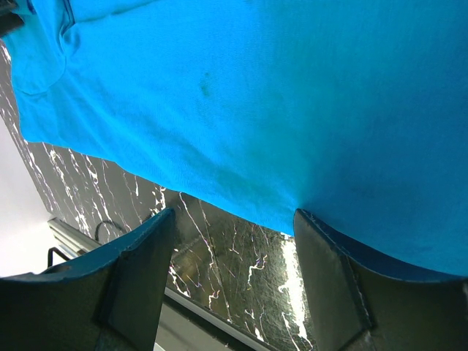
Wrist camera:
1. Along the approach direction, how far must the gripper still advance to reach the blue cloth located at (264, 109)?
Approximately 3.8 cm.
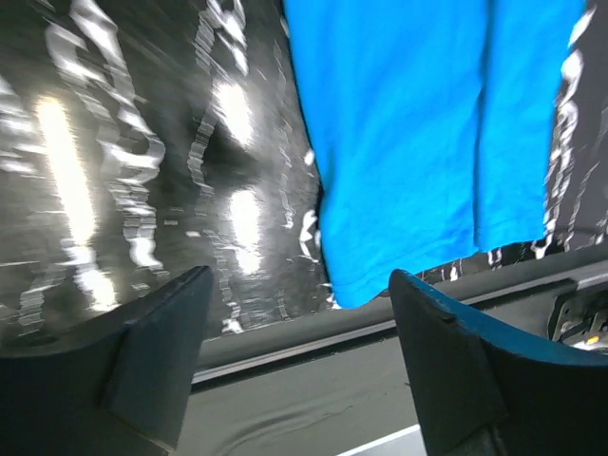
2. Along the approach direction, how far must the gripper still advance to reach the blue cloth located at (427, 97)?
Approximately 14.8 cm.
